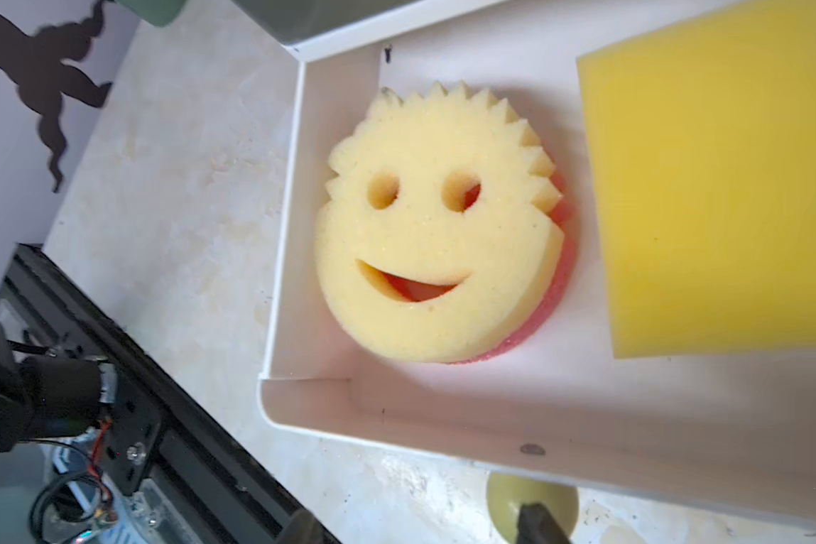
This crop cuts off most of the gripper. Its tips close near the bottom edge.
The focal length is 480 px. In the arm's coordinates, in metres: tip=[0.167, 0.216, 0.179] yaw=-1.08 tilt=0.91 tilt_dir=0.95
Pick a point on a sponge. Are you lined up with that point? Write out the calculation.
Sponge: at (752, 248)
Where the gripper would land if it went straight down: (592, 479)
Gap right in the picture ≈ 0.070 m
Gap up in the picture ≈ 0.066 m
Picture right, in the arm's axes = (cos(yaw), sin(yaw)) = (cos(-1.08), sin(-1.08)) = (0.471, -0.882)
Picture up, in the arm's axes = (-sin(yaw), cos(yaw)) = (0.882, 0.471)
Move = gap right * picture right + gap up * picture up = 0.070 * (0.471, -0.882) + 0.066 * (0.882, 0.471) = (0.091, -0.031) m
New position = tip + move = (0.167, 0.216) + (0.091, -0.031) = (0.258, 0.185) m
Length of the move = sqrt(0.091^2 + (-0.031)^2) = 0.096 m
Lined up (within 0.02 m)? 0.096 >= 0.02, so no
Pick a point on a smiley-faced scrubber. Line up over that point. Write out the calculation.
Smiley-faced scrubber: at (444, 251)
Where the gripper would land if it went straight down: (592, 479)
Gap right in the picture ≈ -0.021 m
Gap up in the picture ≈ 0.077 m
Picture right, in the arm's axes = (cos(yaw), sin(yaw)) = (cos(-1.08), sin(-1.08)) = (0.471, -0.882)
Picture up, in the arm's axes = (-sin(yaw), cos(yaw)) = (0.882, 0.471)
Move = gap right * picture right + gap up * picture up = -0.021 * (0.471, -0.882) + 0.077 * (0.882, 0.471) = (0.058, 0.055) m
New position = tip + move = (0.167, 0.216) + (0.058, 0.055) = (0.225, 0.271) m
Length of the move = sqrt(0.058^2 + 0.055^2) = 0.080 m
Lined up already (within 0.02 m)? 0.080 >= 0.02, so no
